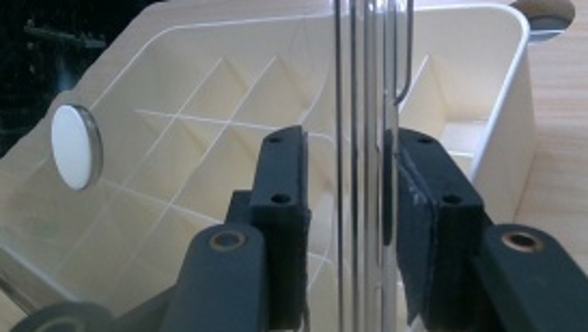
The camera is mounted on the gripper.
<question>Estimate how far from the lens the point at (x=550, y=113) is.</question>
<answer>0.248 m</answer>
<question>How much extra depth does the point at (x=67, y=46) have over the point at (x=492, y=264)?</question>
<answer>0.165 m</answer>
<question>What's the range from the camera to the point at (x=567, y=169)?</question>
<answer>0.225 m</answer>
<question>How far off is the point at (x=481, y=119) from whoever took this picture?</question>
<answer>0.261 m</answer>
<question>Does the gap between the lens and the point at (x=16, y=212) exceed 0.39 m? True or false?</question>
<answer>False</answer>
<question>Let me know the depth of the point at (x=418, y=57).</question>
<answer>0.251 m</answer>
